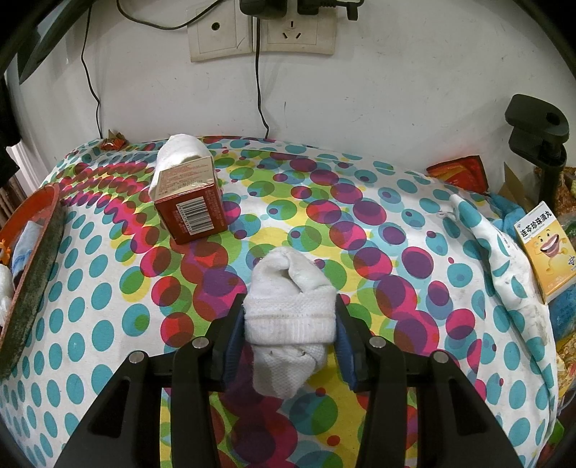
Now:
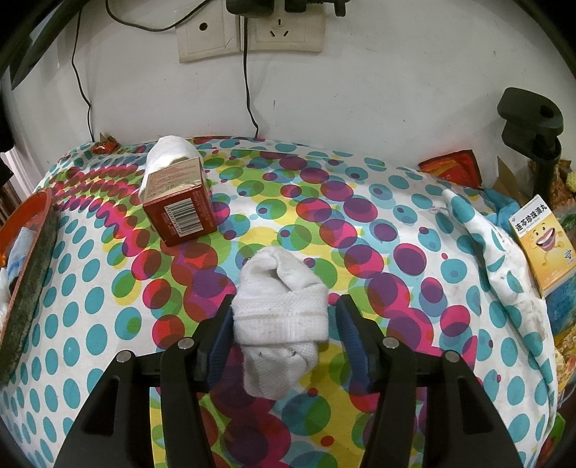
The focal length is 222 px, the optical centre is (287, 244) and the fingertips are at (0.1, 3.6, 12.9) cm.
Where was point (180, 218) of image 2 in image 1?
[192, 216]
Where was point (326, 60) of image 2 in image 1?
[337, 62]
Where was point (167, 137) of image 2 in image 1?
[178, 136]
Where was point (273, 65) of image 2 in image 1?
[284, 66]
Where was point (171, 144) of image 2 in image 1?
[182, 142]
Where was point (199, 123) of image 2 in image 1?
[209, 122]
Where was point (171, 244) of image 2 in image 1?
[181, 242]
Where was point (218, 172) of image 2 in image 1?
[229, 172]
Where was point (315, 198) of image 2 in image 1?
[325, 200]
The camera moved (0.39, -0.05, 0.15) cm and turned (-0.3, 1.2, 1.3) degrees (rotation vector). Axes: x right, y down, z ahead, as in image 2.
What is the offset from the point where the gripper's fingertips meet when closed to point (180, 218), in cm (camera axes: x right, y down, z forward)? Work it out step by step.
In image 1: (192, 216)
Lens distortion: small
Corrected for the turn = (192, 216) rotated by (0.3, -1.2, -1.3) degrees = (186, 217)
Disparity in x = 186 - 180 = 6 px, too small to triangulate
Estimated depth ≈ 13.7 cm
Right of the camera ≈ -7.2 cm
Down from the camera ≈ -1.8 cm
From the fingertips = (right, down, depth) - fingertips = (-7.2, -1.8, 13.7) - (0.1, 3.6, 12.9) = (-7.3, -5.4, 0.8) cm
Between the fingers? no
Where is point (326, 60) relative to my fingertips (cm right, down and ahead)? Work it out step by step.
In image 1: (337, 62)
Lens distortion: too large to triangulate
Estimated depth ≈ 16.2 cm
Right of the camera ≈ 3.9 cm
Down from the camera ≈ -18.3 cm
From the fingertips = (right, down, depth) - fingertips = (3.9, -18.3, 16.2) - (0.1, 3.6, 12.9) = (3.8, -21.9, 3.3) cm
Between the fingers? no
